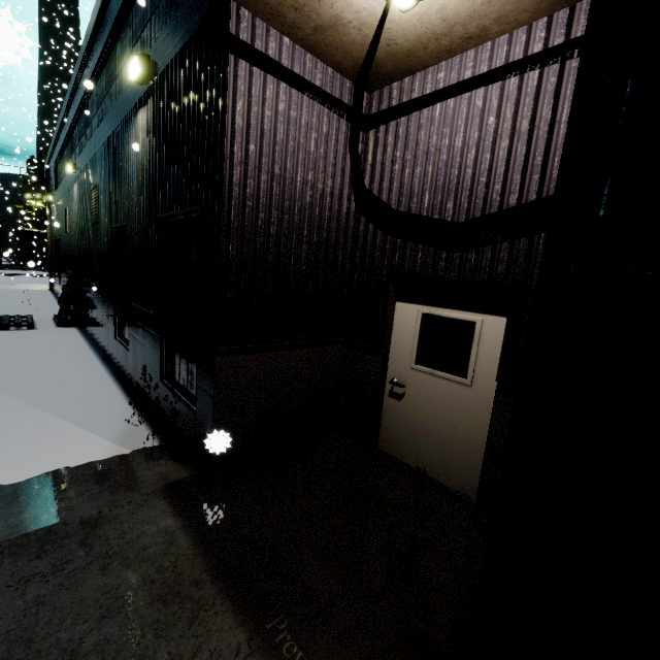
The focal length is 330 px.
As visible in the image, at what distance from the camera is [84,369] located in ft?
24.6

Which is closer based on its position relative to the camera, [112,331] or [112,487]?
[112,487]

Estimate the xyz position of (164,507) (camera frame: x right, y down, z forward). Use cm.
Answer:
(-163, 175, 324)

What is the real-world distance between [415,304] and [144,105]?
531cm

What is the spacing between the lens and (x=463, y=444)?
3873 mm

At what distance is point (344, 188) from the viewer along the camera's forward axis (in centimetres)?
451

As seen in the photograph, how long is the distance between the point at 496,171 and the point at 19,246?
192ft

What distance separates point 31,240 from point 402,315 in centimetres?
5613

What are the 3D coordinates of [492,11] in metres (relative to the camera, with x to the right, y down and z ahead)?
(1.47, -2.88, 2.99)

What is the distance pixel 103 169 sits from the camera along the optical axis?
7926 millimetres

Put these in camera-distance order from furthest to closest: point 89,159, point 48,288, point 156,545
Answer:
1. point 48,288
2. point 89,159
3. point 156,545

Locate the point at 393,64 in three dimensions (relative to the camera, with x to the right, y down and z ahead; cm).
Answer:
(74, -309, 384)

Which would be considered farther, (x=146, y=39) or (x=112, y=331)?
(x=112, y=331)

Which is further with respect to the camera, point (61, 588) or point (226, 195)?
point (226, 195)

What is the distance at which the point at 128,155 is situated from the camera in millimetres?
6164

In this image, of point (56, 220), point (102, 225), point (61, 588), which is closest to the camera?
point (61, 588)

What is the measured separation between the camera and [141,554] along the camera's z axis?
2707 millimetres

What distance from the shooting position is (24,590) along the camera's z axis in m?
2.33

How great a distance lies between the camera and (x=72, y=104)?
11492mm

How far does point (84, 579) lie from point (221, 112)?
167 inches

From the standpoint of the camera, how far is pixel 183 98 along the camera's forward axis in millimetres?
4102

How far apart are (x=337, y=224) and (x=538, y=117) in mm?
2408

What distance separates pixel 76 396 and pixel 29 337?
574 centimetres
